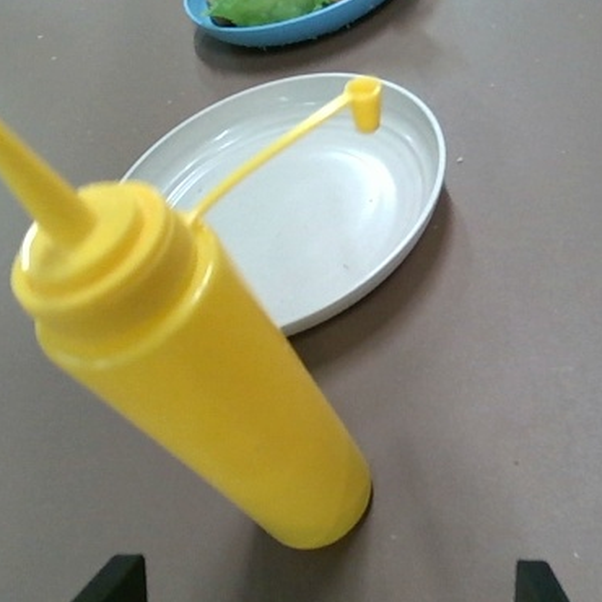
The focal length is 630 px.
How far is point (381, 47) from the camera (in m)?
0.43
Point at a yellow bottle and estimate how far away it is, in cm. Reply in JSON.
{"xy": [137, 300], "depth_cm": 12.8}
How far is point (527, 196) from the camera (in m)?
0.32
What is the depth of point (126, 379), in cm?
13.8
